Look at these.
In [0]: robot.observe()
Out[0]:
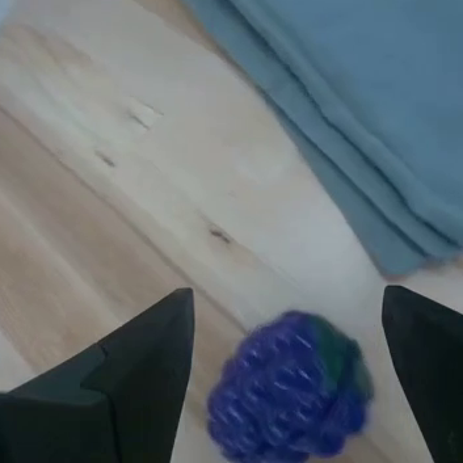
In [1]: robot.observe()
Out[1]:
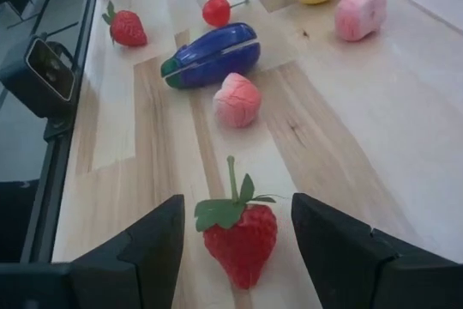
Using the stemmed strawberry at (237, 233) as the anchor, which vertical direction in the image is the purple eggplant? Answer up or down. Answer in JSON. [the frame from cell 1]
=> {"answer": "up"}
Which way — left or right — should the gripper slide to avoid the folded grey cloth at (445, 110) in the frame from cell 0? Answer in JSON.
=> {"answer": "left"}
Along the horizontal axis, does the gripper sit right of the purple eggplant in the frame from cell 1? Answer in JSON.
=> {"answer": true}
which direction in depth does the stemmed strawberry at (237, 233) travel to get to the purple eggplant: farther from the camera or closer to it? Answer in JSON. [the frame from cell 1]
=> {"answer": "farther"}
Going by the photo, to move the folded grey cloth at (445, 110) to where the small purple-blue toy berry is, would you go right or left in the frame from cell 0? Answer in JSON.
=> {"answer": "left"}
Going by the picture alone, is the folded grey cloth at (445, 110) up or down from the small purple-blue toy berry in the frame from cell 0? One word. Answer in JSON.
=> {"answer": "up"}
